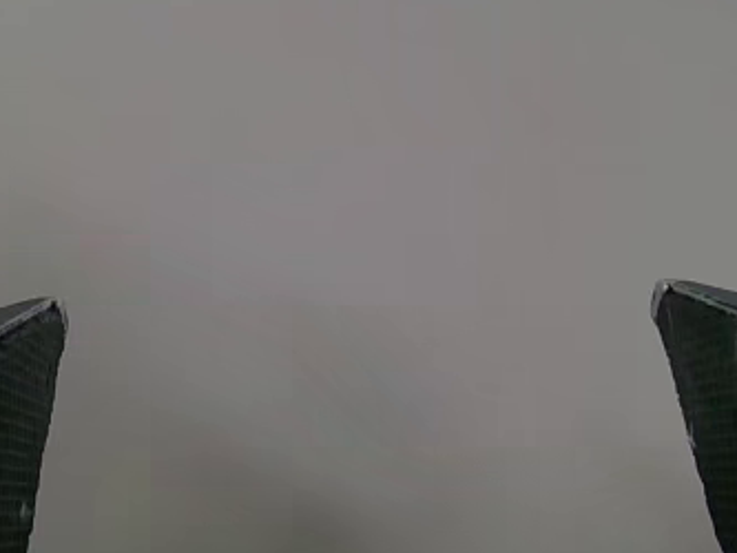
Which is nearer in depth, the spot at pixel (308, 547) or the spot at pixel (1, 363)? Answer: The spot at pixel (1, 363), I think.
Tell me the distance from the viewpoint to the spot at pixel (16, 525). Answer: Estimated at 8.3 cm.
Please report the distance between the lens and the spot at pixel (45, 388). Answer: Estimated at 9.4 cm.
